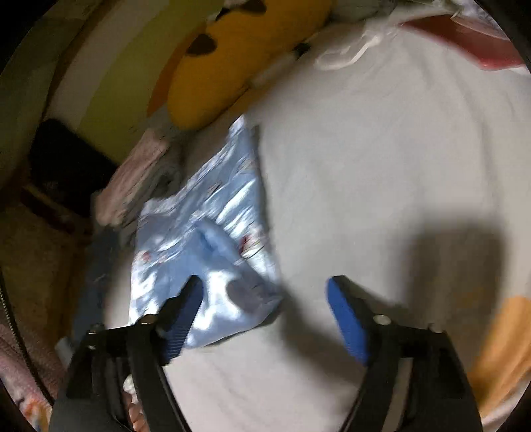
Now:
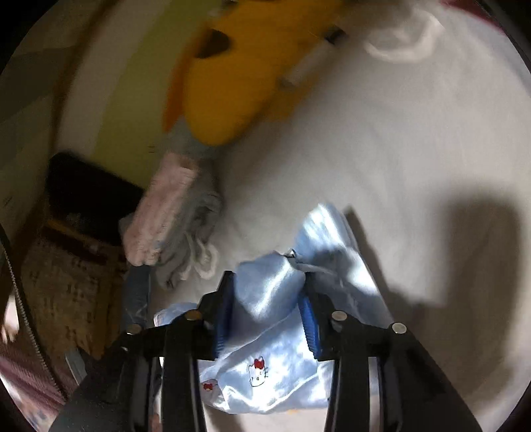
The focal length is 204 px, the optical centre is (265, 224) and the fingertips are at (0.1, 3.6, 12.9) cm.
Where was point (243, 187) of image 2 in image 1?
[199, 163]
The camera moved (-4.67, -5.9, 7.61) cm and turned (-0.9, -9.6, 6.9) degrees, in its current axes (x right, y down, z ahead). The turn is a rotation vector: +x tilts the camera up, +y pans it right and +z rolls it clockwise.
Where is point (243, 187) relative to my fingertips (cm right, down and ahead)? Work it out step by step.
Match in image 1: (199, 163)
Lens distortion: too large to triangulate
Depth by eye ≈ 33.8 cm
Right of the camera ≈ -3.8 cm
Down from the camera ≈ -6.2 cm
Offset = (right, down, depth) - fingertips = (-3.8, -6.2, 33.8) - (0.1, 3.6, 12.9) = (-3.9, -9.8, 20.9) cm
If I closed now, would that point be between the fingertips? no
